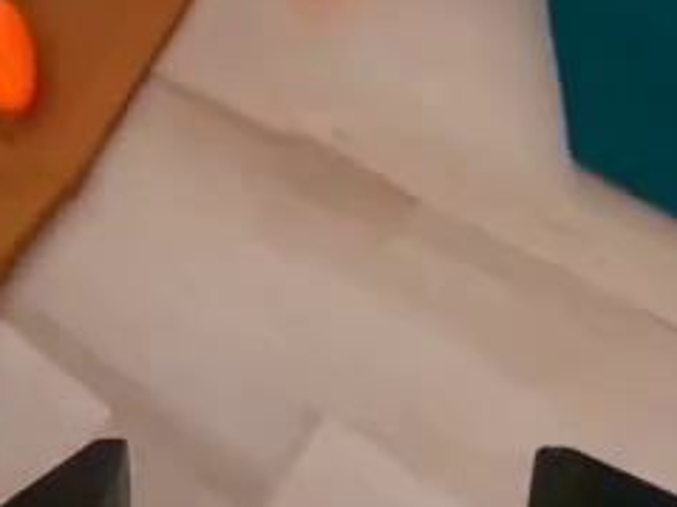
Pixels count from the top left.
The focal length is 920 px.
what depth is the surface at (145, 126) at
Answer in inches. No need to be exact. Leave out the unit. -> 17
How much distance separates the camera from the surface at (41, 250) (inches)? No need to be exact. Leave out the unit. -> 17
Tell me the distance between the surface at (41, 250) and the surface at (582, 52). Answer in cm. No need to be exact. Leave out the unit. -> 25
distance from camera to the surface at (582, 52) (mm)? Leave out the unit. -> 372
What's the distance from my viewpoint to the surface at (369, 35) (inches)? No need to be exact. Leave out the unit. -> 16
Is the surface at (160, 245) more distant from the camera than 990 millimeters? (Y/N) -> N
